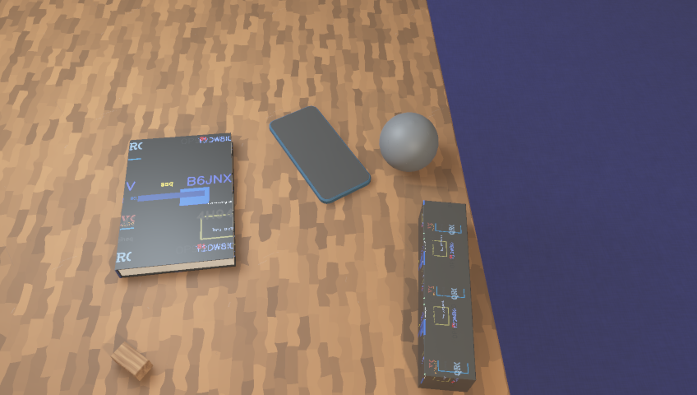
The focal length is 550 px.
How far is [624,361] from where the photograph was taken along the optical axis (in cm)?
129.0

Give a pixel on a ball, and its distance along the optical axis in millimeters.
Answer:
[408, 141], 615 millimeters

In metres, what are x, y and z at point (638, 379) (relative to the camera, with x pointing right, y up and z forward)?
(0.669, -0.421, 1.267)

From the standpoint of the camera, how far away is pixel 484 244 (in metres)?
1.459

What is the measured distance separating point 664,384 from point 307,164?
109.0 cm

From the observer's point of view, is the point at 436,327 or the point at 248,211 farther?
the point at 248,211

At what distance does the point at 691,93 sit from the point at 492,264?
1.015 metres

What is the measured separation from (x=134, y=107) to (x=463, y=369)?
0.516 m

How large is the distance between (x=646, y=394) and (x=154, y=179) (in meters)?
1.190

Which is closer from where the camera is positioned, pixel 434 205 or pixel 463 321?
pixel 463 321

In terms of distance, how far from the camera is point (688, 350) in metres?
1.313

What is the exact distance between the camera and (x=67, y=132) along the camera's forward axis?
2.239 feet

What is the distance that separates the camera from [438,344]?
505mm

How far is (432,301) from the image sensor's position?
52.9 centimetres

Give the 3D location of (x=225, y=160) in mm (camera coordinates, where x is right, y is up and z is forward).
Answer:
(-144, 43, 644)

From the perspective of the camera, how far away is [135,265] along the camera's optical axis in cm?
56.1

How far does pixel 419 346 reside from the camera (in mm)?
532

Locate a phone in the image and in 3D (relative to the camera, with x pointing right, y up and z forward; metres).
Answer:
(320, 154), at (-0.035, 0.053, 0.668)

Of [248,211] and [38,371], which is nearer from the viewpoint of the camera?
[38,371]
